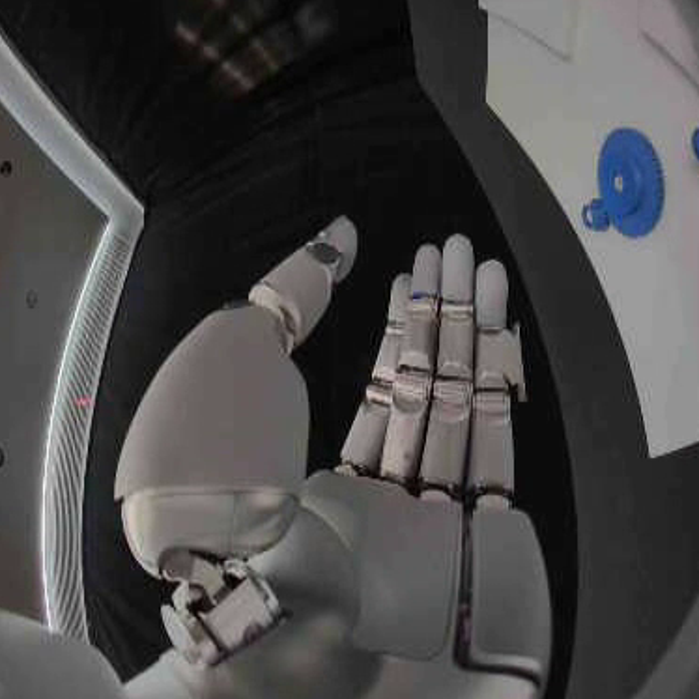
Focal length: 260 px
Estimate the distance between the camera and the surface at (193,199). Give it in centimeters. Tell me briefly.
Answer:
It's 118.6 centimeters away.
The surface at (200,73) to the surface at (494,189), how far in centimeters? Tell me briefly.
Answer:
Just about 130.0 centimeters.
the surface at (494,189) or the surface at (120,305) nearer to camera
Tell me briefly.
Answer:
It's the surface at (494,189).
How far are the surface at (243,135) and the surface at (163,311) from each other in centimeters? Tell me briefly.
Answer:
My estimate is 93.5 centimeters.
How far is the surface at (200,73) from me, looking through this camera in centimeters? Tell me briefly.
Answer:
It's about 75.2 centimeters away.
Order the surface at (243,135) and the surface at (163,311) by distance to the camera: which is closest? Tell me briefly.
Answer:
The nearer one is the surface at (163,311).
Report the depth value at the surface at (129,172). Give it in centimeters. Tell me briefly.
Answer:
Close to 99.9 centimeters.
